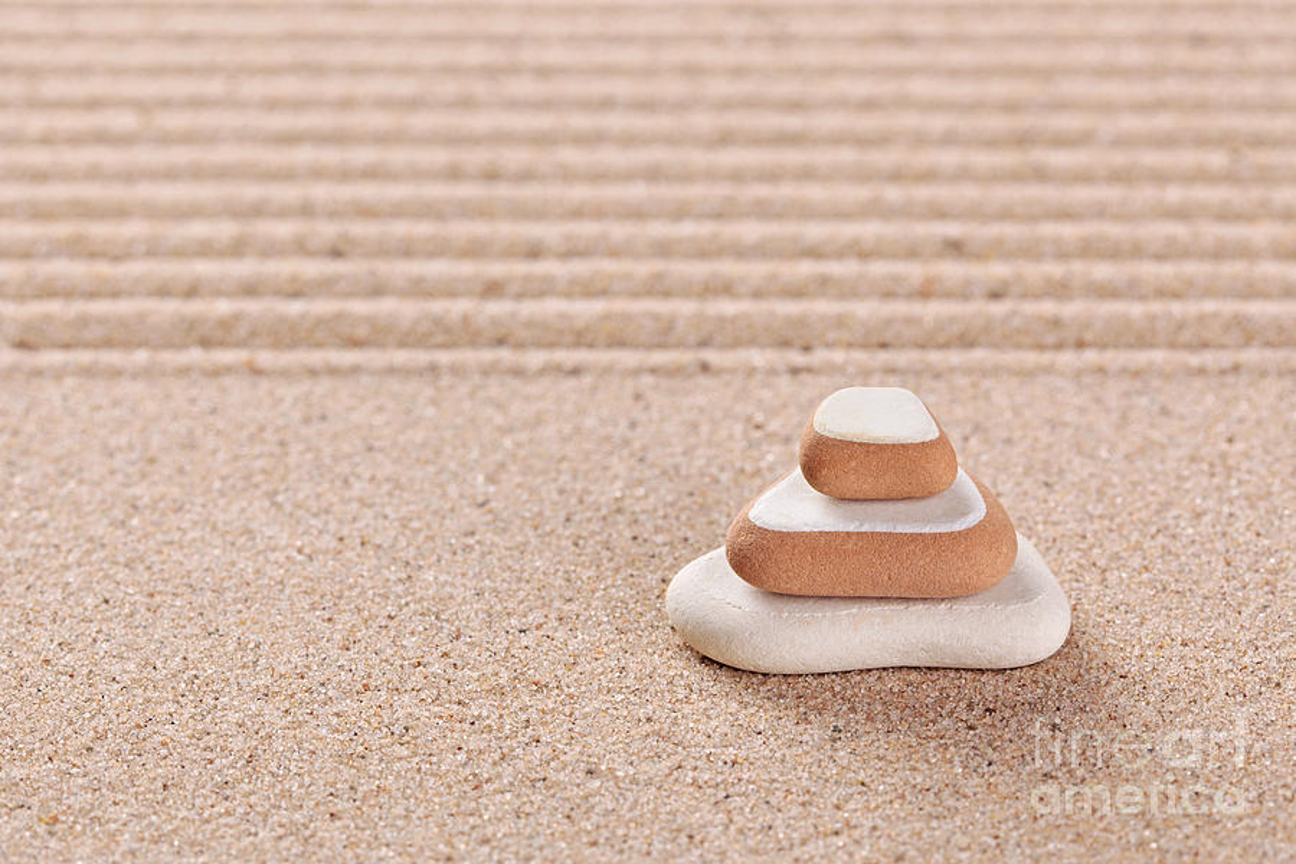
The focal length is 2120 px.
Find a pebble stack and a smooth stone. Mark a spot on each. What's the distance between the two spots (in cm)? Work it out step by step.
Pebble stack: pixel (871, 558), depth ≈ 33.9 cm
Smooth stone: pixel (867, 624), depth ≈ 34.1 cm
Gap in the image plane ≈ 1.1 cm
Depth gap = 34.1 - 33.9 = 0.2 cm
Straight-line distance = sqrt(gap in the image plane^2 + depth gap^2) = sqrt(1.1^2 + 0.2^2) = 1.1 cm
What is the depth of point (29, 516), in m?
0.389
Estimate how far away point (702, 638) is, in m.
0.347
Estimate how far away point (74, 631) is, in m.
0.357
